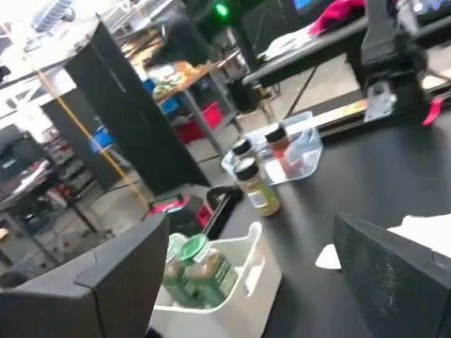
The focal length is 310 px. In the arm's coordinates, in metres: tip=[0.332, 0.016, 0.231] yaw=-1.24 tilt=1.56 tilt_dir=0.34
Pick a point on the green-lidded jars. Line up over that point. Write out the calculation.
Green-lidded jars: at (194, 263)
Where the gripper would land: below the picture
Error right in the picture ≈ -0.126 m
Error up in the picture ≈ 0.210 m
Picture right, in the arm's axes = (cos(yaw), sin(yaw)) = (cos(-1.24), sin(-1.24)) = (0.325, -0.946)
Picture up, in the arm's axes = (-sin(yaw), cos(yaw)) = (0.946, 0.325)
Move = error right × picture right + error up × picture up = -0.126 × (0.325, -0.946) + 0.210 × (0.946, 0.325) = (0.158, 0.187) m
Target = tip + move = (0.332, 0.016) + (0.158, 0.187) = (0.490, 0.203) m
Length of the move = √(0.158² + 0.187²) = 0.245 m
Lined up before moving (within 0.02 m)? 0.245 ≥ 0.02, so no
